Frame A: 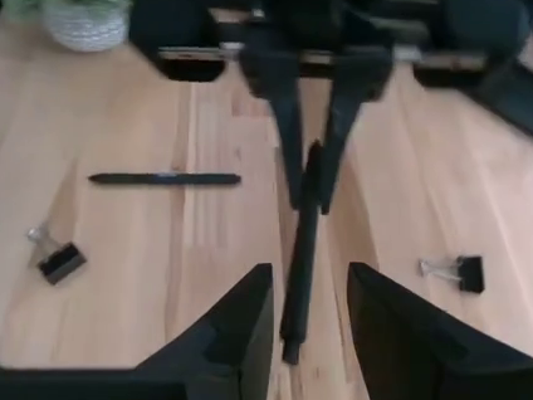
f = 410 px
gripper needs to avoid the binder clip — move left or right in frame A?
left
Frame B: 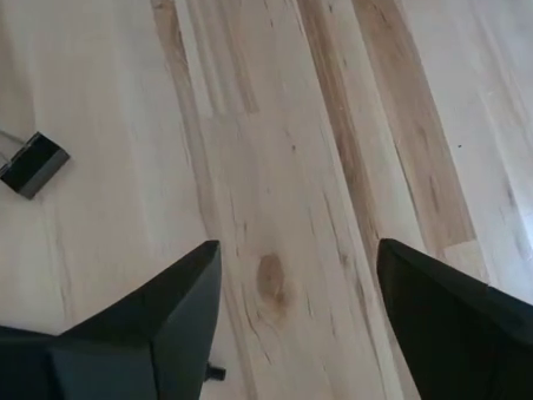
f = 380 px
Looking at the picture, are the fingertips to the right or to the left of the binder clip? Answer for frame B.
right
